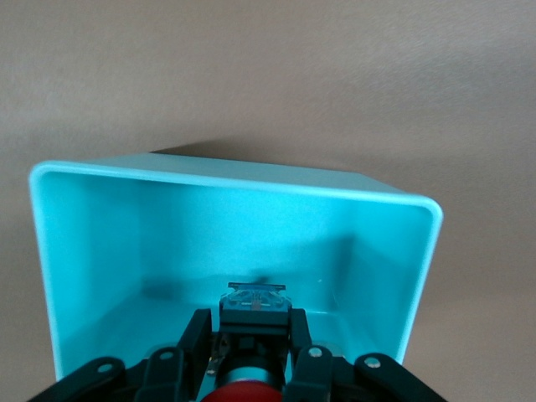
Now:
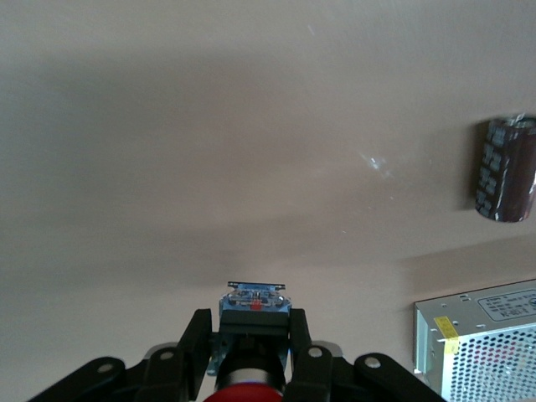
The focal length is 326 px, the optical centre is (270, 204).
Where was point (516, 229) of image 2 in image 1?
out of view
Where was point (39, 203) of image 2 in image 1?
[503, 297]
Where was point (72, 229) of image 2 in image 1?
[521, 322]
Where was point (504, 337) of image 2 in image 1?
out of view
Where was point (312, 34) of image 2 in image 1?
out of view
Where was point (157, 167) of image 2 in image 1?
out of view
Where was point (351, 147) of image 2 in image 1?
out of view
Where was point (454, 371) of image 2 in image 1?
out of view
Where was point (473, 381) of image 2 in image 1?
out of view
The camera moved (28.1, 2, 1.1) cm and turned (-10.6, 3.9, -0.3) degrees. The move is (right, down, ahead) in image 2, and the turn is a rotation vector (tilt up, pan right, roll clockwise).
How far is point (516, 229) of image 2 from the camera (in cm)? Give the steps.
Match in image 1: out of view, so can't triangulate
Depth by eye ~ 23.9 cm
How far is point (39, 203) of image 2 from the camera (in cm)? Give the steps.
Match in image 1: (503, 297)
Lens distortion: small
Corrected for the turn = (503, 297) rotated by (10.6, -3.9, 0.3) degrees = (464, 233)
Disparity in x = 464 - 39 = 425 px
Pixels from centre = 464 - 270 = 194 px
Depth = (focal length * move right - pixels from centre * move ahead) / disparity = (326 * 28.1 - 194 * 1.1) / 425 = (9160.6 - 213.4) / 425 = 8947.2 / 425 = 21.1 cm
